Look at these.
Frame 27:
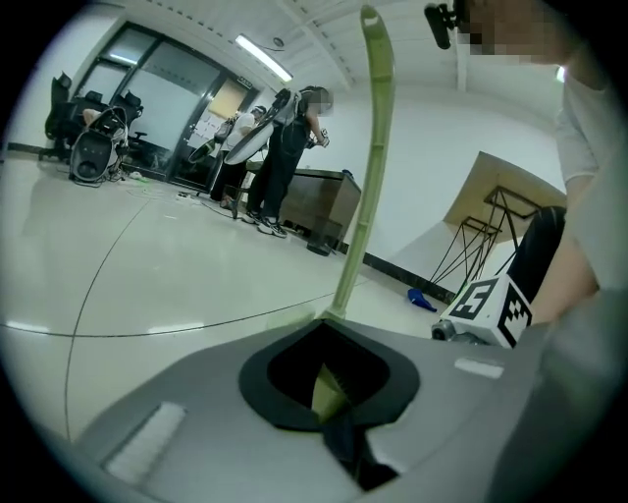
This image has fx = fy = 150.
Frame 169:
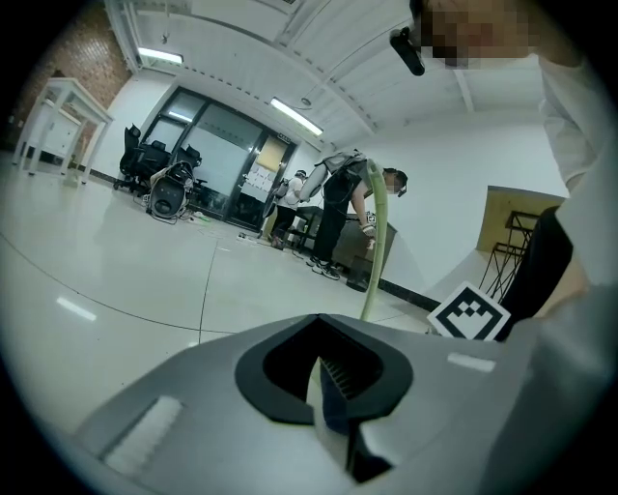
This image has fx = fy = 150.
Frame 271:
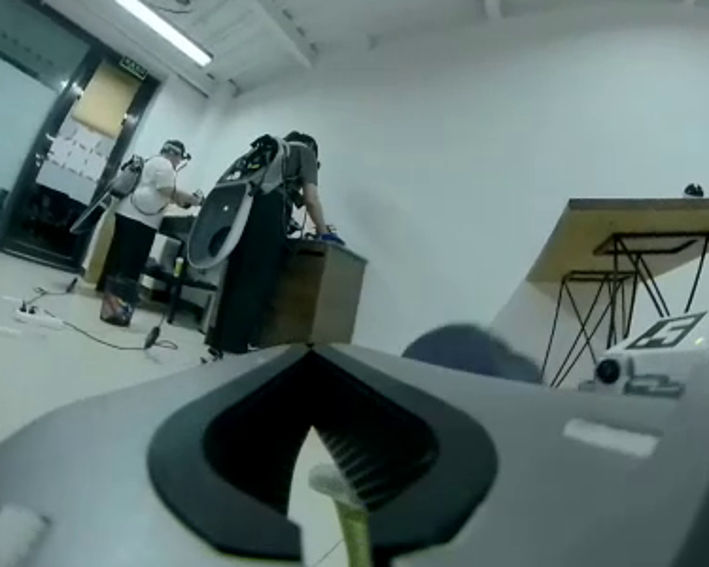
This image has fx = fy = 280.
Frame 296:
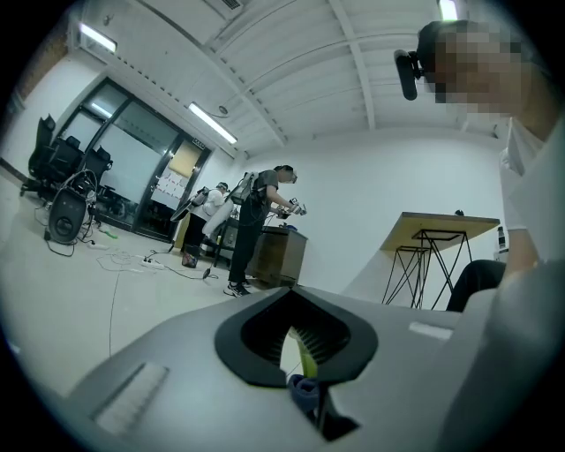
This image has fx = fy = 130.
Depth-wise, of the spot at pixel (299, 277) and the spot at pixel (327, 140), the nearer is the spot at pixel (299, 277).
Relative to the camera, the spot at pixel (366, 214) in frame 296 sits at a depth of 1.5 meters.
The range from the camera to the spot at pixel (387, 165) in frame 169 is 2.0 meters.
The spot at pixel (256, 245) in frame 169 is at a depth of 1.5 meters.
